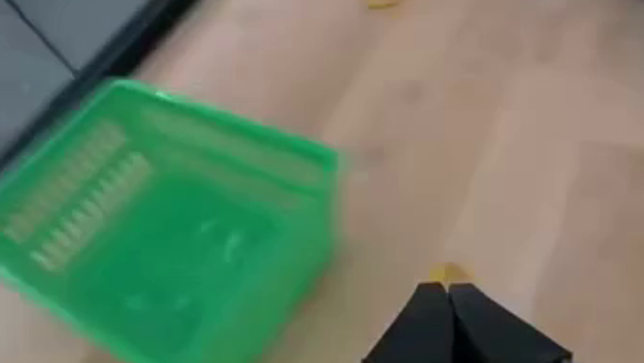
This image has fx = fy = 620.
### Estimate depth: point x=61, y=232. Round it.
32 centimeters

### Estimate depth: point x=175, y=133. Round it.
33 centimeters

### Estimate depth: point x=424, y=156. Round it.
32 centimeters

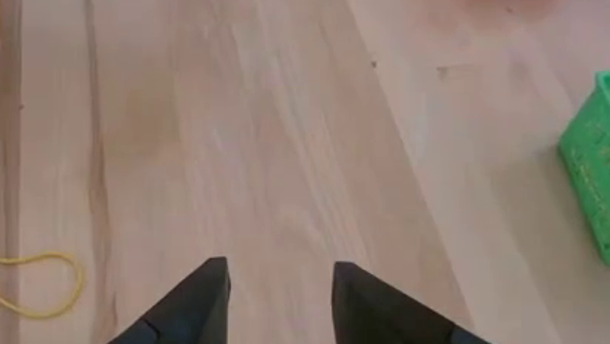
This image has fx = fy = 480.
### Estimate depth: point x=52, y=171. Round it.
26 centimeters

### Estimate depth: point x=576, y=138. Round it.
33 centimeters

### Estimate depth: point x=489, y=331. Round it.
27 centimeters

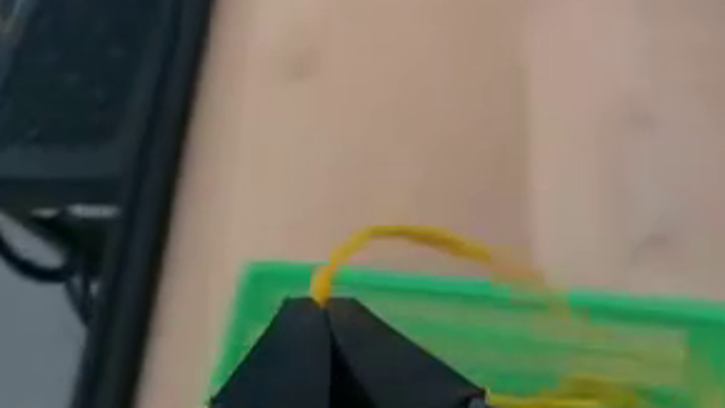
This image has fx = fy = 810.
### Estimate depth: point x=158, y=304. Round it.
35 centimeters

### Estimate depth: point x=451, y=28. Round it.
37 centimeters

### Estimate depth: point x=166, y=386. Round it.
33 centimeters

